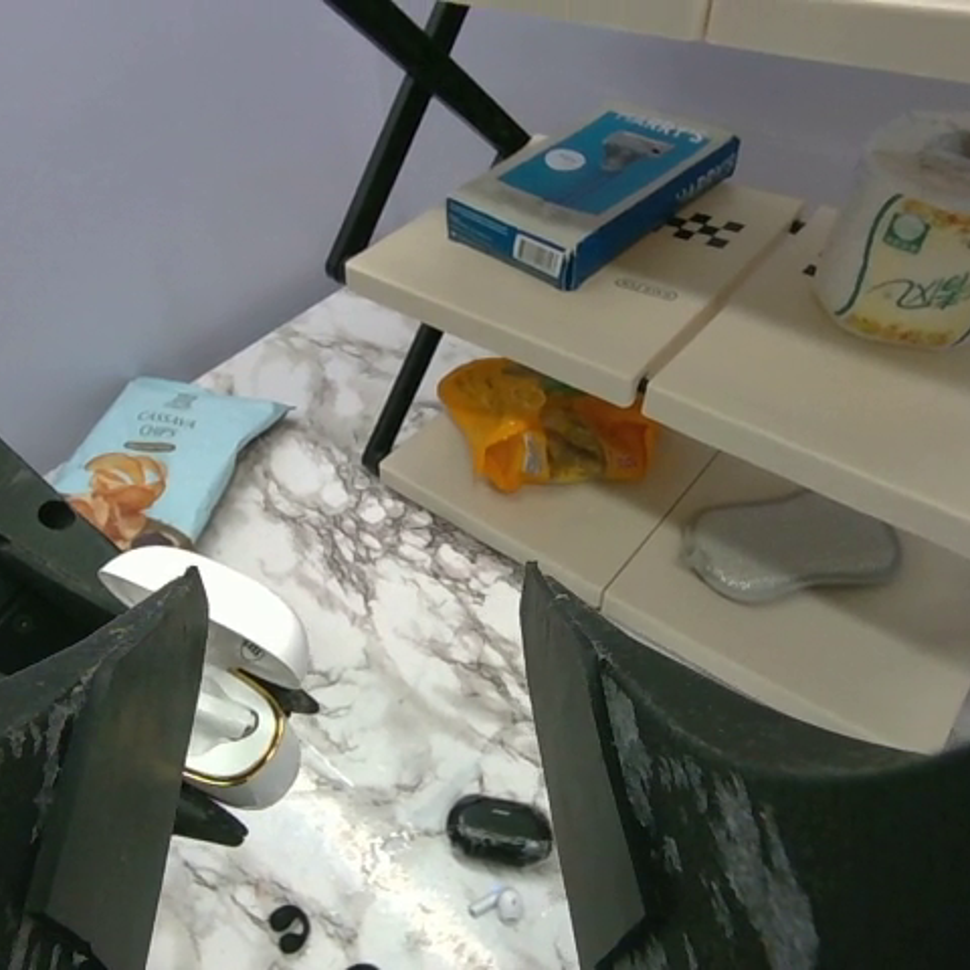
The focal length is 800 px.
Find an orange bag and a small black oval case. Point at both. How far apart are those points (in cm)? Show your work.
Orange bag: pixel (530, 425), depth ≈ 62.6 cm
Small black oval case: pixel (498, 829), depth ≈ 49.1 cm
Offset across the image ≈ 26.5 cm
Depth offset = 62.6 − 49.1 = 13.5 cm
Total distance = √(offset across the image² + depth offset²) = √(26.5² + 13.5²) = 29.7 cm
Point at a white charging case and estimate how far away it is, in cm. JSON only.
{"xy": [255, 631], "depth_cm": 15.9}
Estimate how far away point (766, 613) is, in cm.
57.1
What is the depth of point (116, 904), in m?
0.100
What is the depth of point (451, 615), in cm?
63.1
